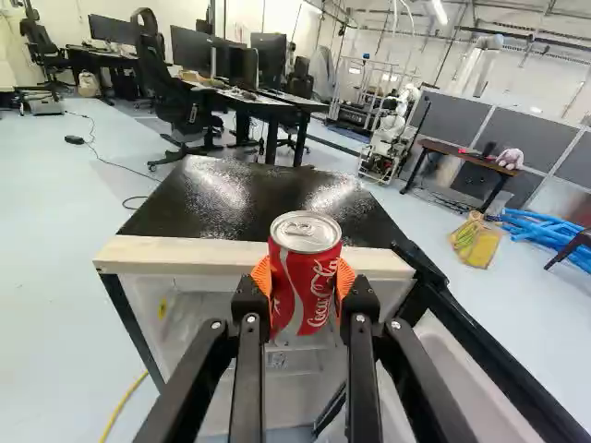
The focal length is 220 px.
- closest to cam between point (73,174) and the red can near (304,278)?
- the red can near (304,278)
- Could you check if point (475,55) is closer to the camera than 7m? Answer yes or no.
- yes
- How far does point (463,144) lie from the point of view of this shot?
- approx. 2.8m
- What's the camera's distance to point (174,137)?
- approx. 2.1m
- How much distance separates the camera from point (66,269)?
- approx. 1.1m
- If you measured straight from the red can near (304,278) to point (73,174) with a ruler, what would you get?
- approx. 2.5m
